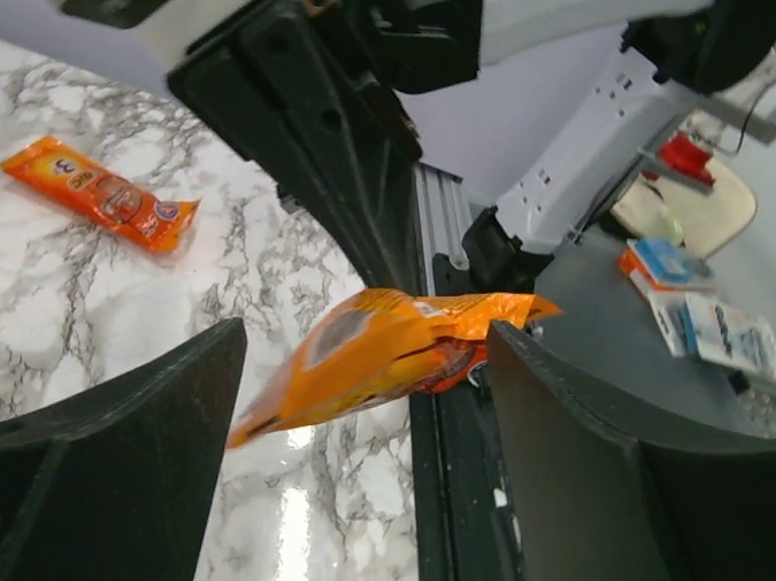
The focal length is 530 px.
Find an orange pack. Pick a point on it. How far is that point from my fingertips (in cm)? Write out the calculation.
Where the fingertips would meet: pixel (365, 331), depth ≈ 14.9 cm
Orange pack: pixel (49, 165), depth ≈ 50.3 cm
Forward = object depth - fingertip depth = 50.3 - 14.9 = 35.4 cm
Right of the fingertips ≈ -32.1 cm
Down from the fingertips ≈ -11.5 cm
Distance = sqrt(forward^2 + right^2 + down^2) = sqrt(35.4^2 + (-32.1)^2 + (-11.5)^2) = 49.2 cm
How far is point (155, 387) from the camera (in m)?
0.094
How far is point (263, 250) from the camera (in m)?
0.580
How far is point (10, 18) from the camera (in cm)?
66.2
